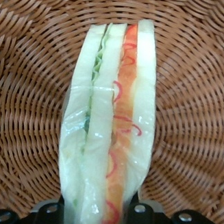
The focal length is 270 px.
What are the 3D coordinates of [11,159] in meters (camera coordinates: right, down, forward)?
(-0.091, 0.043, 0.247)

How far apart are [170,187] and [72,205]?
0.452 ft

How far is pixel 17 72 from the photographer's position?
0.756ft

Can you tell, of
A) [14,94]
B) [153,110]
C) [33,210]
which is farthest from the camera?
[14,94]

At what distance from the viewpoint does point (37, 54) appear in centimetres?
22.6

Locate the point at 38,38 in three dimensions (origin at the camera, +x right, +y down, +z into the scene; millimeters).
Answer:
(-61, -62, 223)

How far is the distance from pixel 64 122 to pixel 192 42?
0.423ft

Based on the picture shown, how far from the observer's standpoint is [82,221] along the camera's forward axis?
0.419ft

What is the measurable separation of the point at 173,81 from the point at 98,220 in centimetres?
13.5

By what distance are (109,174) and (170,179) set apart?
125 millimetres

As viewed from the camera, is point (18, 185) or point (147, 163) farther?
point (18, 185)

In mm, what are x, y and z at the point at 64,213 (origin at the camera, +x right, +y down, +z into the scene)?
(-22, 47, 126)

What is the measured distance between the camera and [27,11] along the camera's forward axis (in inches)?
8.08

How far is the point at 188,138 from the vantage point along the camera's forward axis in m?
0.232

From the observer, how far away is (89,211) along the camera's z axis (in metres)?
0.128

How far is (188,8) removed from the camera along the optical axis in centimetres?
20.6

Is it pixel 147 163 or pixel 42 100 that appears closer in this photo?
pixel 147 163

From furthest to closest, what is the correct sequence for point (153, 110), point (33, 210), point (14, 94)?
point (14, 94) > point (153, 110) > point (33, 210)

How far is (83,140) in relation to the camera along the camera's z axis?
14.2 cm

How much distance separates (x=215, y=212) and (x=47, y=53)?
0.202 meters

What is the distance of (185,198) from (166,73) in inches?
4.64

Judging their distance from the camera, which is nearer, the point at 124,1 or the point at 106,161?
the point at 106,161

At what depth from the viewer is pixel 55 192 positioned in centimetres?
25.2
